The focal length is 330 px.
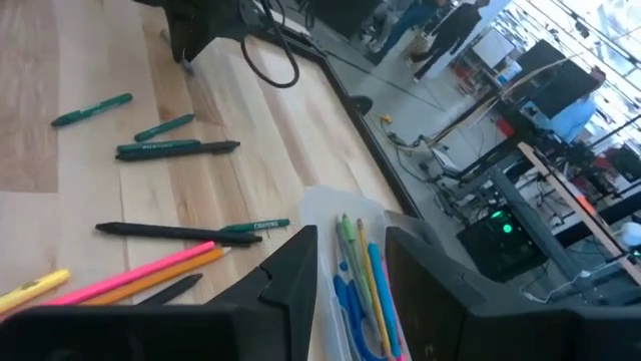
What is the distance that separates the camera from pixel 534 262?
8.178 feet

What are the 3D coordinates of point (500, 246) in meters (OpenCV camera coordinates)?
(1.484, 0.522, 2.672)

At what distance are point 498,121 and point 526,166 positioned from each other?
622 millimetres

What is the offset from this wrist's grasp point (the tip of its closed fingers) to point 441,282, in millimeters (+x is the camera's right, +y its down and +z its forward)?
(14, 2, -42)

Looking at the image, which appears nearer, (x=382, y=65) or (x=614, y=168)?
(x=614, y=168)

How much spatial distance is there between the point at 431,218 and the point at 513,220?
2.147ft

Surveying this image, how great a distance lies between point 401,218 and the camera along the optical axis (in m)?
0.500

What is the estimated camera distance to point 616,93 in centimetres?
353.5

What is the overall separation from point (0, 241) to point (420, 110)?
177.98 inches

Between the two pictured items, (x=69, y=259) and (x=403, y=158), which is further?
(x=403, y=158)

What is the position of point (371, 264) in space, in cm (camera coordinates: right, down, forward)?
(6.2, 10.1, 40.2)

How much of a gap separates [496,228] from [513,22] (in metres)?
3.041

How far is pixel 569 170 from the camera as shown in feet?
10.161

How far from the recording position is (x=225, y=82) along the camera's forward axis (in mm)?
480

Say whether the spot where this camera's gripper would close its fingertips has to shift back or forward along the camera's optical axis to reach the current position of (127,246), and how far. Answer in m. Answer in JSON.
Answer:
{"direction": "forward", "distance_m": 0.144}

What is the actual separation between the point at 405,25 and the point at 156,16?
4.206m

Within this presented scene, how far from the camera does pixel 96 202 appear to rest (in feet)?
0.850

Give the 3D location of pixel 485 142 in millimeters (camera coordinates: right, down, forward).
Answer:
(1759, -429, 3461)

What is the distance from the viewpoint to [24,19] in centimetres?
32.5

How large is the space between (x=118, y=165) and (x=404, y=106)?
4266mm

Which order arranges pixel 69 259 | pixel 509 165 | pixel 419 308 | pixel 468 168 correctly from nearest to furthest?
1. pixel 419 308
2. pixel 69 259
3. pixel 509 165
4. pixel 468 168

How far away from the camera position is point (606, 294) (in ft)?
8.063

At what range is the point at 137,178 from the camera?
0.294m

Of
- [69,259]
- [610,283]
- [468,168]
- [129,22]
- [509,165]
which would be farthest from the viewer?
[468,168]

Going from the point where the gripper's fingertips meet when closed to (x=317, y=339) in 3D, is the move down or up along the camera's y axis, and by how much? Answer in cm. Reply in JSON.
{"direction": "down", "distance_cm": 13.0}

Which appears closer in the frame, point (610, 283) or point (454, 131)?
point (610, 283)

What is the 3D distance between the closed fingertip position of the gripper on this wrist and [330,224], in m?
0.314
